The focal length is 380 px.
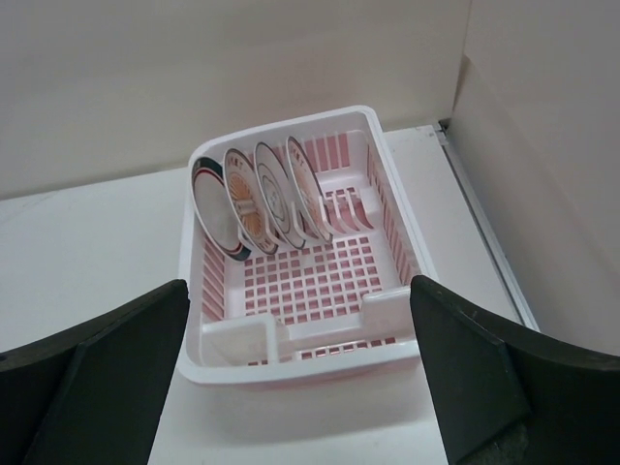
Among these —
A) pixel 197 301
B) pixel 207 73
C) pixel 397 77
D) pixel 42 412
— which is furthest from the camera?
pixel 397 77

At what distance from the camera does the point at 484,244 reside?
2.099 ft

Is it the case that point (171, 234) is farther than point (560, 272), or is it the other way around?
point (171, 234)

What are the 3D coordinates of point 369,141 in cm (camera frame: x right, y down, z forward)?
(9.3, -15.1, 61.8)

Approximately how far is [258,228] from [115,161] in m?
0.420

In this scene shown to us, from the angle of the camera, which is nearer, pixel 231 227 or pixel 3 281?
pixel 231 227

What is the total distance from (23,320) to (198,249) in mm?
398

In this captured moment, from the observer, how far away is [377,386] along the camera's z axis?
0.518 metres

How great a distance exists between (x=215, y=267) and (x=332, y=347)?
0.698ft

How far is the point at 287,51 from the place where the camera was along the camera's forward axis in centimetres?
67.6

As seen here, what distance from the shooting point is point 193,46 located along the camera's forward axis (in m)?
0.648

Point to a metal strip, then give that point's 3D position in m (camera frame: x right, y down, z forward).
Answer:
(485, 222), at (0.303, -0.023, 0.664)

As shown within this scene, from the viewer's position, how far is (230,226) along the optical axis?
2.090 ft

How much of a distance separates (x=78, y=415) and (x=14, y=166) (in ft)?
3.113

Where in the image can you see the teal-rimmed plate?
[214, 209]

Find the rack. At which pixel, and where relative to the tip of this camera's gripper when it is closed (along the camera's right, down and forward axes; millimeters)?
(292, 372), offset (-15, 123, 248)

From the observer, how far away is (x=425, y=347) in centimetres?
12.8

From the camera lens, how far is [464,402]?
0.315 feet

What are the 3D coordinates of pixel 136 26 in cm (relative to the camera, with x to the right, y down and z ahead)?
(-28.4, -33.8, 61.3)

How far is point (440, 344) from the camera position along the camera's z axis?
0.113 metres
